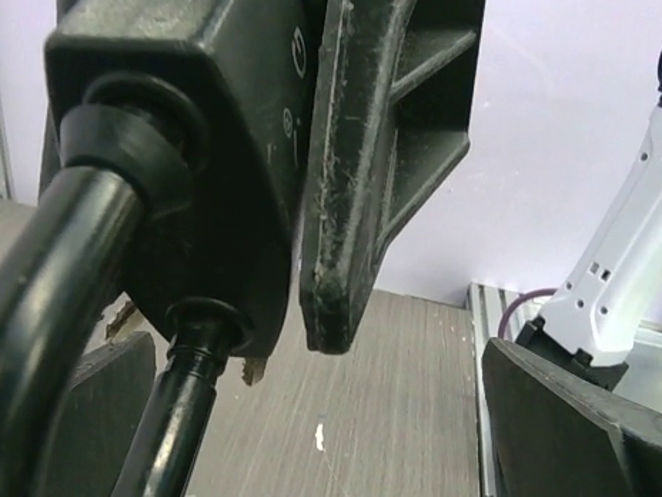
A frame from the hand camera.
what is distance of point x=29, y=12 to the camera Approximately 733 mm.
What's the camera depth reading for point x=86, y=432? Around 103 mm.
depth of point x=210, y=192 It's about 67 mm away.
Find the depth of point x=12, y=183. Maybe 853 mm.
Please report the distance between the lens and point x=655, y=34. Depth: 634 mm.
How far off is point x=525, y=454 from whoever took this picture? The camera is 115 mm from point x=525, y=454.
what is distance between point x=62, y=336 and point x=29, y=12 That's roughly 836 mm.
